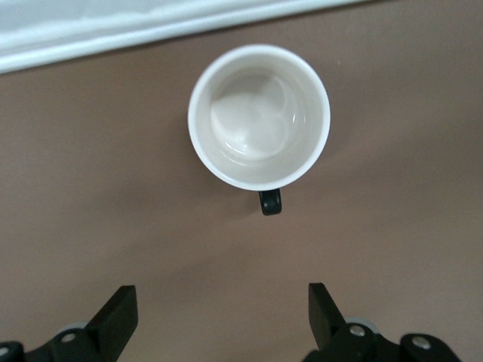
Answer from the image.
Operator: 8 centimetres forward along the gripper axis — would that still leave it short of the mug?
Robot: Yes.
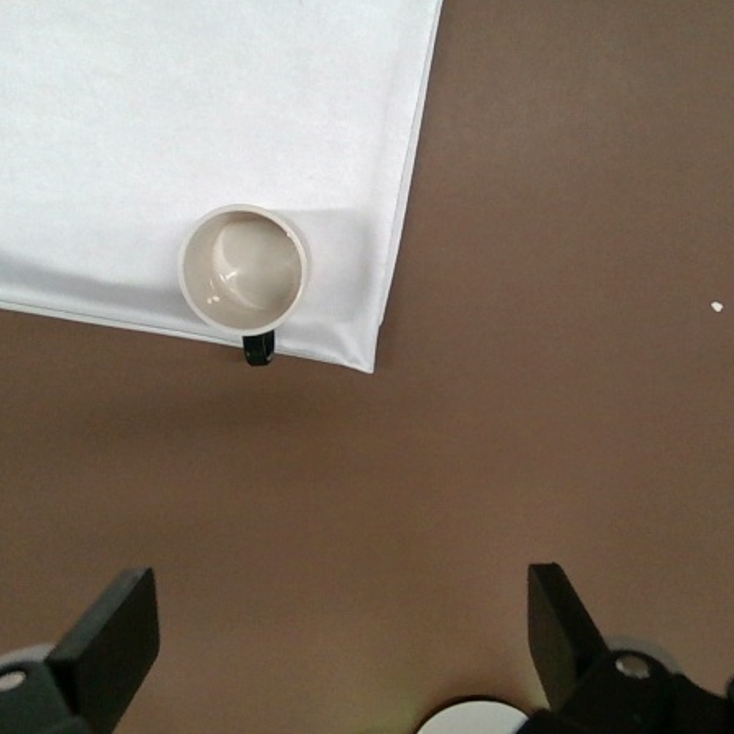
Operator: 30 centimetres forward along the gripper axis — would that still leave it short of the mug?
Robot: Yes.
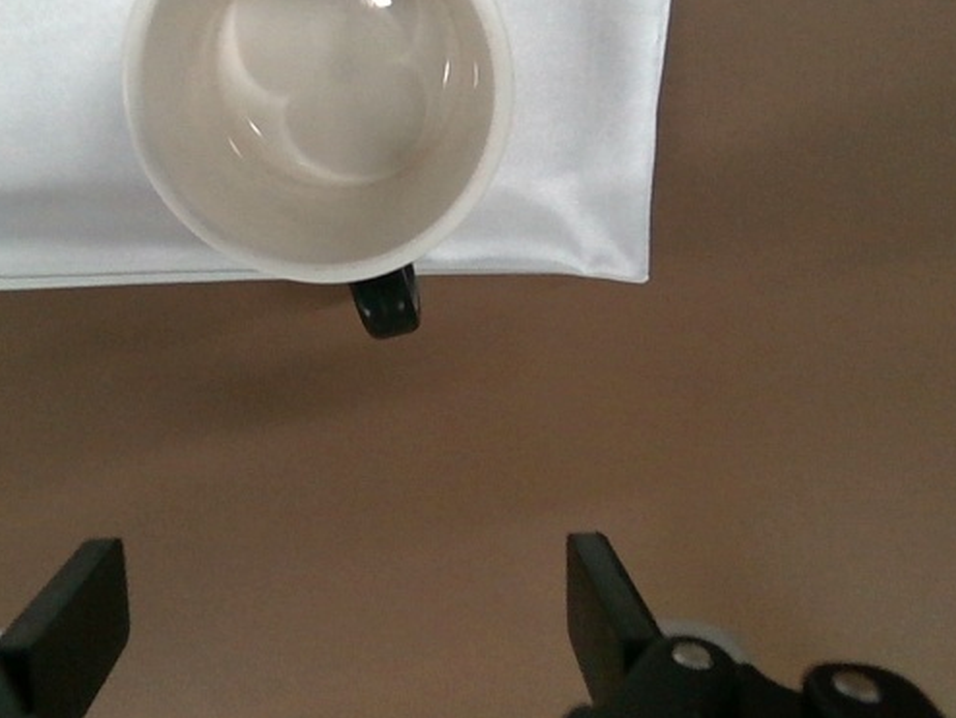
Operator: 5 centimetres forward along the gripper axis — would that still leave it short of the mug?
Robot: Yes.
